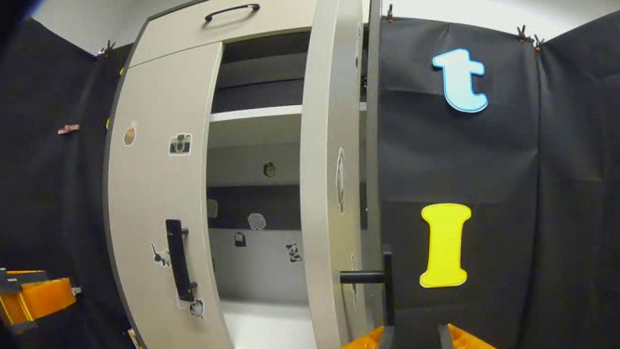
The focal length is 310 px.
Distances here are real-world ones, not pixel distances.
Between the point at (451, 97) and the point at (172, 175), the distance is 0.857 m.
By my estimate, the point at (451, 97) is 0.877 m from the camera.
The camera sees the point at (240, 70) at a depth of 0.626 m.
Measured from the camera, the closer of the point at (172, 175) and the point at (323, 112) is the point at (323, 112).
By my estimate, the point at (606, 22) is 0.478 m from the camera.
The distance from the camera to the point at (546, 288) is 0.692 m.
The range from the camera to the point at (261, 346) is 0.466 m.
